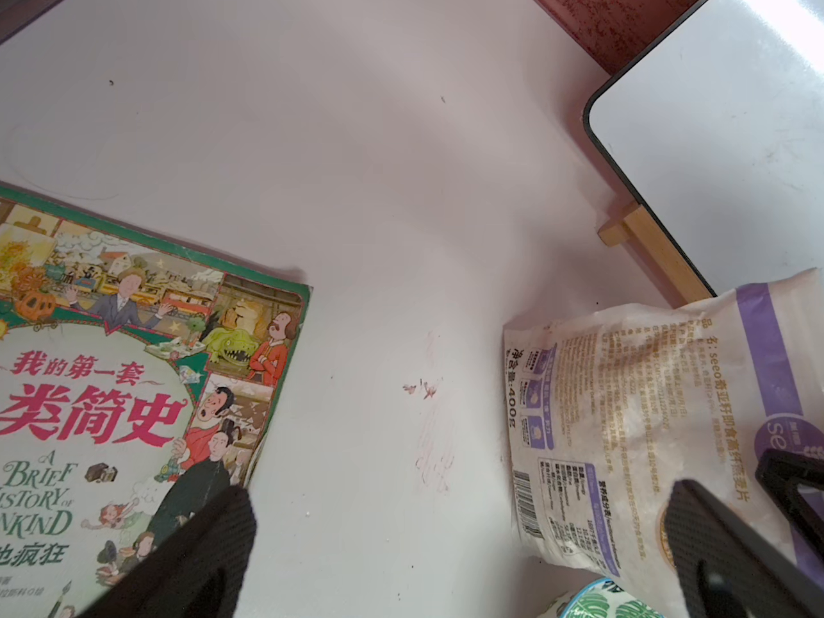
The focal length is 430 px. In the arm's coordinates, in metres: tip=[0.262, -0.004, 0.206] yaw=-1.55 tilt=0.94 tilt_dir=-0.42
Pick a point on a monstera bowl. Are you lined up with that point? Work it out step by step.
Monstera bowl: pixel (600, 615)
Going straight down, the gripper lands at: (295, 456)
Error right in the picture ≈ 0.211 m
Error up in the picture ≈ -0.101 m
Picture right, in the arm's axes = (cos(yaw), sin(yaw)) = (cos(-1.55), sin(-1.55)) = (0.021, -1.000)
Picture up, in the arm's axes = (-sin(yaw), cos(yaw)) = (1.000, 0.021)
Move = error right * picture right + error up * picture up = 0.211 * (0.021, -1.000) + (-0.101) * (1.000, 0.021) = (-0.097, -0.213) m
Goal = tip + move = (0.262, -0.004) + (-0.097, -0.213) = (0.165, -0.217) m
Length of the move = sqrt((-0.097)^2 + (-0.213)^2) = 0.234 m
Lined up (within 0.02 m)? 0.234 >= 0.02, so no
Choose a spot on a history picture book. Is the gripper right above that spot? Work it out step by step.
History picture book: pixel (70, 355)
Going straight down, the gripper lands at: (295, 456)
Error right in the picture ≈ -0.113 m
Error up in the picture ≈ 0.047 m
Picture right, in the arm's axes = (cos(yaw), sin(yaw)) = (cos(-1.55), sin(-1.55)) = (0.021, -1.000)
Picture up, in the arm's axes = (-sin(yaw), cos(yaw)) = (1.000, 0.021)
Move = error right * picture right + error up * picture up = -0.113 * (0.021, -1.000) + 0.047 * (1.000, 0.021) = (0.045, 0.114) m
Goal = tip + move = (0.262, -0.004) + (0.045, 0.114) = (0.307, 0.110) m
Length of the move = sqrt(0.045^2 + 0.114^2) = 0.123 m
Lined up (within 0.02 m)? 0.123 >= 0.02, so no
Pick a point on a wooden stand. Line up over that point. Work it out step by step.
Wooden stand: pixel (634, 224)
Going straight down, the gripper lands at: (295, 456)
Error right in the picture ≈ 0.266 m
Error up in the picture ≈ 0.177 m
Picture right, in the arm's axes = (cos(yaw), sin(yaw)) = (cos(-1.55), sin(-1.55)) = (0.021, -1.000)
Picture up, in the arm's axes = (-sin(yaw), cos(yaw)) = (1.000, 0.021)
Move = error right * picture right + error up * picture up = 0.266 * (0.021, -1.000) + 0.177 * (1.000, 0.021) = (0.183, -0.262) m
Goal = tip + move = (0.262, -0.004) + (0.183, -0.262) = (0.445, -0.266) m
Length of the move = sqrt(0.183^2 + (-0.262)^2) = 0.320 m
Already lined up (within 0.02 m)? 0.320 >= 0.02, so no
